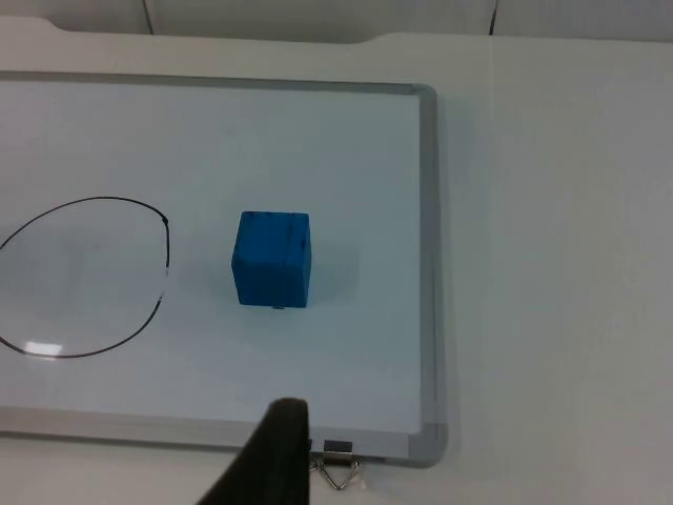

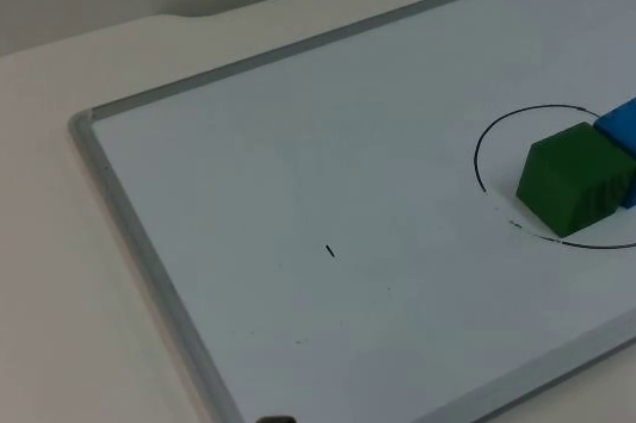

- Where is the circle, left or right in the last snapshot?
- Right.
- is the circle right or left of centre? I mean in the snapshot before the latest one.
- Left.
